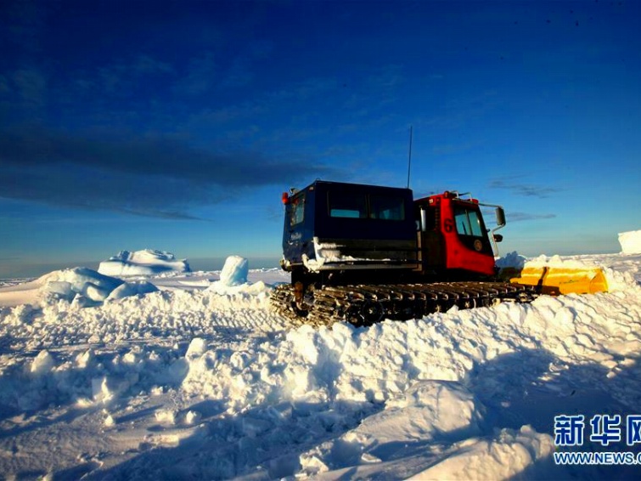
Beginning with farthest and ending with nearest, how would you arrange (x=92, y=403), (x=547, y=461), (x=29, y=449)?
(x=92, y=403) > (x=29, y=449) > (x=547, y=461)

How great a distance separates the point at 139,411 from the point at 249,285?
11.1m

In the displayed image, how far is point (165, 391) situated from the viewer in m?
4.55

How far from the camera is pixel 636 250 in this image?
41327 millimetres

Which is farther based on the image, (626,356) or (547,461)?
(626,356)

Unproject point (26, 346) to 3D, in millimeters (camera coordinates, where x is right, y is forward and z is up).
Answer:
(-6147, 7207, -2214)

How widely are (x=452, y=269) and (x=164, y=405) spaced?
7.22m

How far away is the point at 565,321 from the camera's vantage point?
6.27m

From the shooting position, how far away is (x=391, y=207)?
807 cm

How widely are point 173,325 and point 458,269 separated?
24.2 feet

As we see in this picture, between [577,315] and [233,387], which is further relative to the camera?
[577,315]

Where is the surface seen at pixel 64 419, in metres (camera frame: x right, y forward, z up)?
(-2.92, 3.93, -2.04)

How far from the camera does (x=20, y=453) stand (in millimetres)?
3303

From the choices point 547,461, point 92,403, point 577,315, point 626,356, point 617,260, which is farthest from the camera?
point 617,260

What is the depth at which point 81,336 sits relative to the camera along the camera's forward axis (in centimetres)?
789

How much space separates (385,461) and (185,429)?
213cm

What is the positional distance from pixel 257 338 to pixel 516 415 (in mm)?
5025

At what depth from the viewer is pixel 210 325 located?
28.6 feet

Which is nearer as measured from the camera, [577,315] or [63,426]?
[63,426]

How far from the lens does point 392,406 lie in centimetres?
358

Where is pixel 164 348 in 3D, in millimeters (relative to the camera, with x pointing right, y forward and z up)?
(-2796, 6173, -1924)

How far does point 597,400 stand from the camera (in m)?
3.87

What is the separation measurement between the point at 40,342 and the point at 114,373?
13.6 ft
